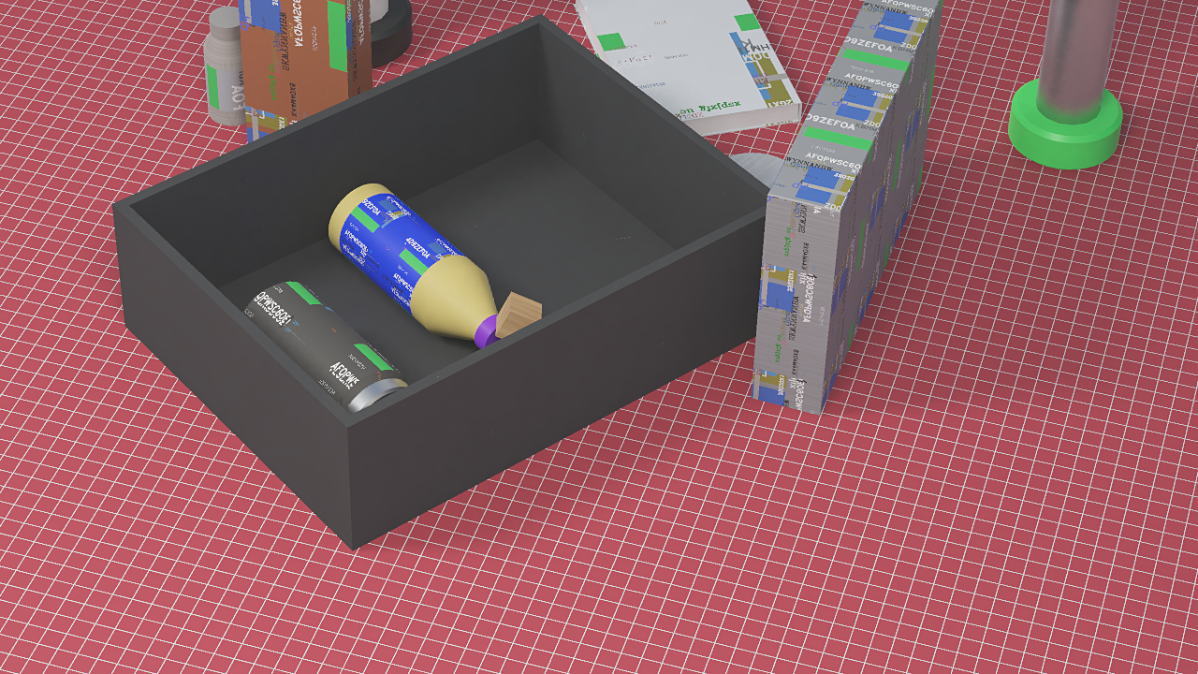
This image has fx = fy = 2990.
How far off is the bottle @ (415, 265) from whoever took this picture? I'd say 225 centimetres.
Report the depth value at the box @ (843, 200). I'd estimate 210 centimetres.
Need depth of the block @ (517, 315) from the camera. It's 219 centimetres away.
distance from camera to the surface at (1181, 462)? I'd estimate 220 centimetres.
How far are the block @ (517, 315) and the box @ (843, 200) from each other? It's about 26 centimetres.
How far does the surface at (8, 290) lie from the point of view of this shot? It's 231 centimetres away.
How far are the bottle @ (415, 265) and the surface at (362, 330) from each other? Straight line: 7 centimetres.
i need the depth for the surface at (362, 330) It's about 228 centimetres away.
